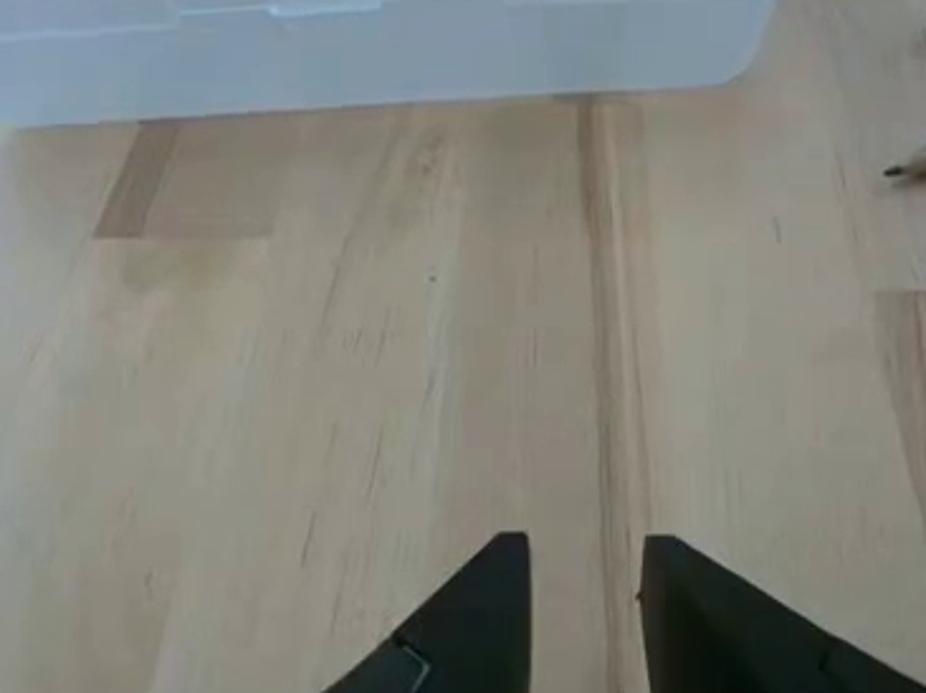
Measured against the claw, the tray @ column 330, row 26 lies left.
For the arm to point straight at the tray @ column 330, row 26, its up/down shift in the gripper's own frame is 8 cm up.
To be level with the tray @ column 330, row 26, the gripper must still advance 13 cm.
